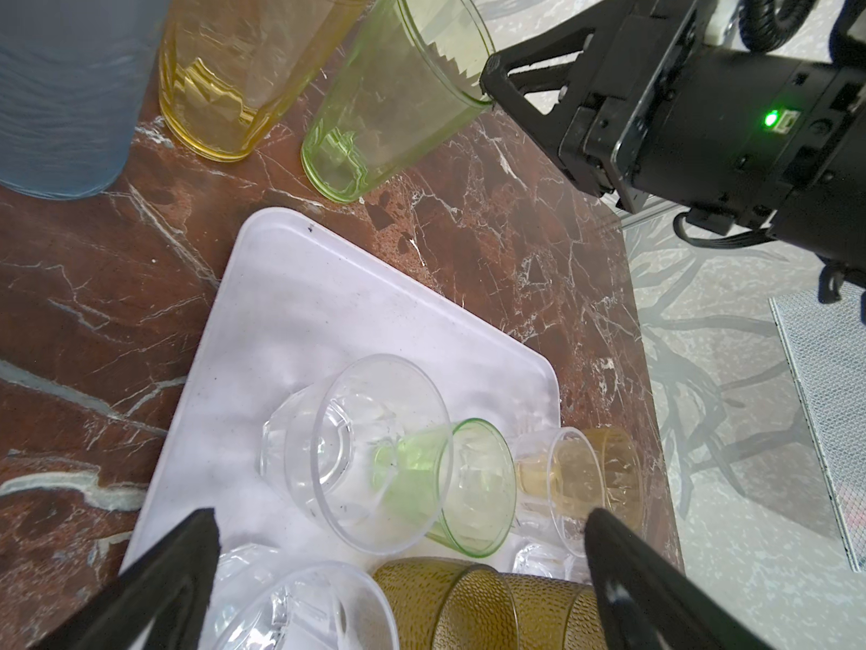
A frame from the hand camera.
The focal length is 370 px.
L/R offset from the fingertips to the tray located at 314,305: Left: 64 mm.
required gripper move to reach the grey-blue tumbler: Left: 121 mm, up: 102 mm, forward: 77 mm.
jaw tips to the tray located at 314,305 forward along the gripper's axis: 178 mm.
